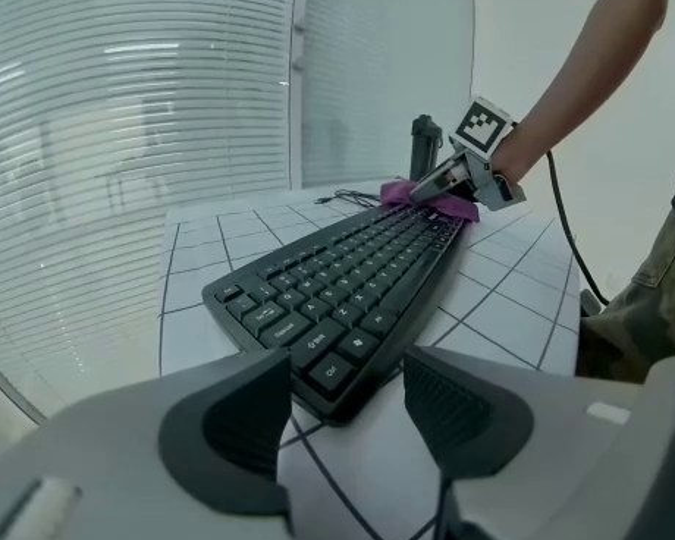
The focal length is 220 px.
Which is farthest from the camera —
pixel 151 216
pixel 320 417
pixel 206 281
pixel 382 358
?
pixel 151 216

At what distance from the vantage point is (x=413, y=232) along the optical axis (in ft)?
0.881

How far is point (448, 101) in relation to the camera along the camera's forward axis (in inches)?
32.21

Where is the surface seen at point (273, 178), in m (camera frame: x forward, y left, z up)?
(0.552, 0.174, 0.243)

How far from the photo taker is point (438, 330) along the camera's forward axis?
16.1cm

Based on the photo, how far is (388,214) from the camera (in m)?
0.324

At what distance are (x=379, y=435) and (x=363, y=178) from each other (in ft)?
2.516

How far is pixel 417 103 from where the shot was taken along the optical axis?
717 mm

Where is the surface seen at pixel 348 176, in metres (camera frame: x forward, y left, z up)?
(0.703, -0.035, 0.314)

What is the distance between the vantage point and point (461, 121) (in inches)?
8.91

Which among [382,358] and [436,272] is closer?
[382,358]

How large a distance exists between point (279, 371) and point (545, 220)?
683 millimetres

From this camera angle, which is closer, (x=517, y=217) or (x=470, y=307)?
(x=470, y=307)

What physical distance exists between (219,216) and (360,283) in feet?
1.093

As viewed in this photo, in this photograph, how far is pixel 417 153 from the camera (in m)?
0.525

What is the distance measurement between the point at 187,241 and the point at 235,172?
0.286 m

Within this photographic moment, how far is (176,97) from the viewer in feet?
1.089

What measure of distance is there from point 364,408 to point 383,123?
2.740 feet

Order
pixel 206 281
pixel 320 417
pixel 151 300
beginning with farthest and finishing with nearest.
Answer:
pixel 151 300 > pixel 206 281 > pixel 320 417

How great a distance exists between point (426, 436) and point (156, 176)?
23.56 inches

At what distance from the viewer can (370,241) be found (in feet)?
0.797

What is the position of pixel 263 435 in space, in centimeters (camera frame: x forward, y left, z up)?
(7.5, 2.9, -6.4)

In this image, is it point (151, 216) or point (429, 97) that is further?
point (429, 97)
